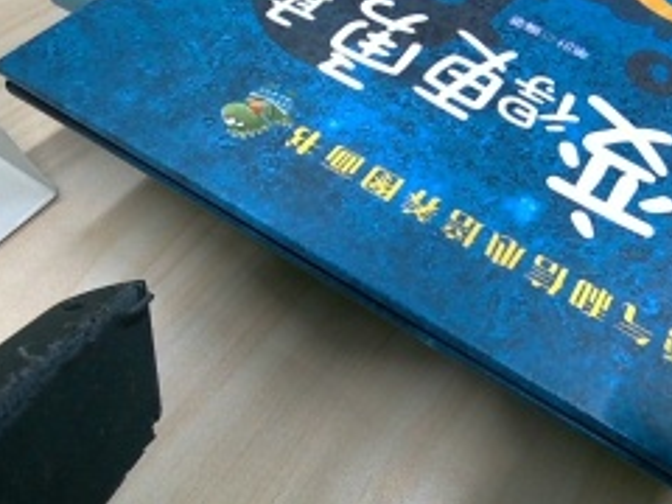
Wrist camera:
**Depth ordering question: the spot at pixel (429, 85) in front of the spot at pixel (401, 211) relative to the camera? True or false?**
false

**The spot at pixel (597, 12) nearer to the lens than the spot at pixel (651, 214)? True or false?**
false

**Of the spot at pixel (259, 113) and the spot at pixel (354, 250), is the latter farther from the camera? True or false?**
false

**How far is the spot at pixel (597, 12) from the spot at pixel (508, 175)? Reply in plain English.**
~0.078 m

